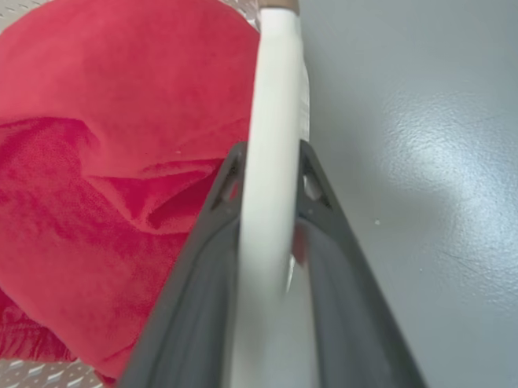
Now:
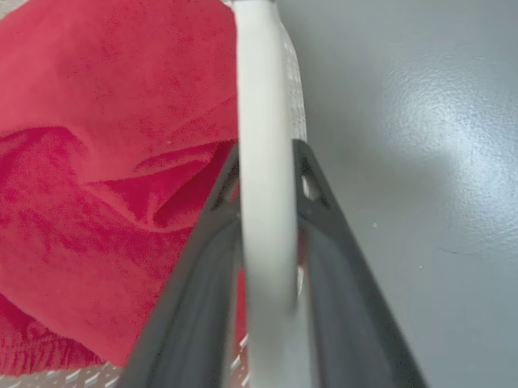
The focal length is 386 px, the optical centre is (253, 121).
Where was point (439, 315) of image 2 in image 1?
[430, 349]
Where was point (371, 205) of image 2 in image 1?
[367, 232]
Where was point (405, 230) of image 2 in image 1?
[399, 260]
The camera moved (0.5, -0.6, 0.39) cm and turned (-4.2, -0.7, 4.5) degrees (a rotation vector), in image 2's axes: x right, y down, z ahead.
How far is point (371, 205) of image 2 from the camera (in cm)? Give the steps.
In image 1: (367, 232)
Lens distortion: small
Corrected for the turn = (367, 232) rotated by (4.2, 0.7, -4.5) degrees = (377, 193)
Shift in y = 193 − 205 = -12 px
Pixels from centre = 193 − 121 = 72 px
Depth = (focal length × move down − pixels from centre × move ahead) / shift = (386 × (-0.6) − 72 × 0.39) / (-12) = (-231.6 − 28.08) / (-12) = -259.68 / (-12) = 21.6 cm
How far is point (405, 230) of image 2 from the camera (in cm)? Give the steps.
In image 1: (399, 260)
Lens distortion: small
Corrected for the turn = (399, 260) rotated by (4.2, 0.7, -4.5) degrees = (410, 218)
Shift in y = 218 − 230 = -12 px
Pixels from centre = 218 − 121 = 97 px
Depth = (focal length × move down − pixels from centre × move ahead) / shift = (386 × (-0.6) − 97 × 0.39) / (-12) = (-231.6 − 37.83) / (-12) = -269.43 / (-12) = 22.5 cm
